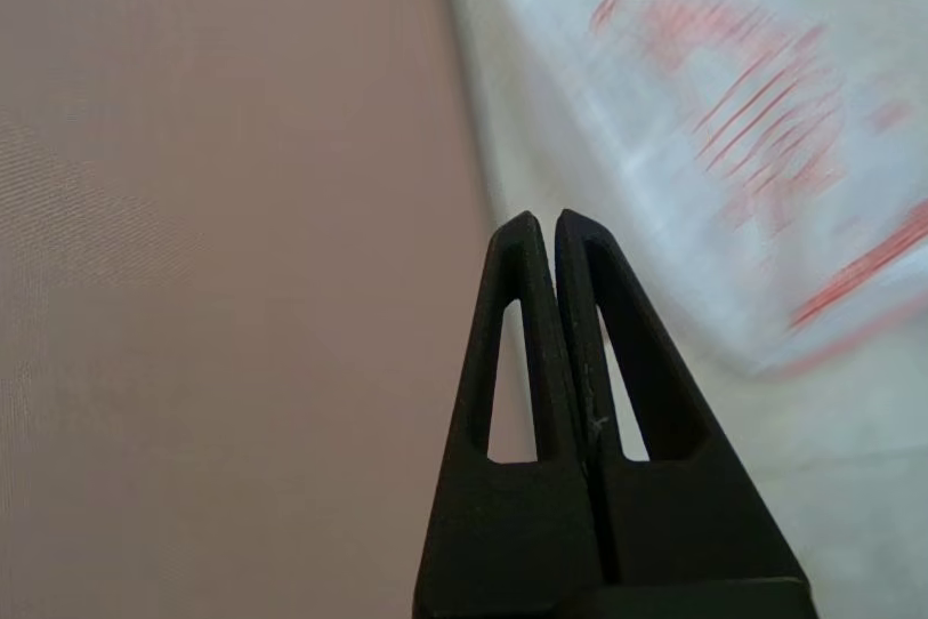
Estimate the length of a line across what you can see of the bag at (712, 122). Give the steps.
Real size ≈ 27.2 cm
Opposite edges: (576, 196), (844, 52)
Size in the image = √((844 - 576)² + (196 - 52)²) = 304 px
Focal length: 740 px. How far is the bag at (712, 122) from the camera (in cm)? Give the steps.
Depth = focal length · real size / size in the image = 740 · 27.2 / 304 = 66.2 cm
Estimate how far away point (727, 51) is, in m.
0.681
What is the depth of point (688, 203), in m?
0.673
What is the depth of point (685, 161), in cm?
67.1
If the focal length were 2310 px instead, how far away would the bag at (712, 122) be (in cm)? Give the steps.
Depth = focal length · real size / size in the image = 2310 · 27.2 / 304 = 206.7 cm
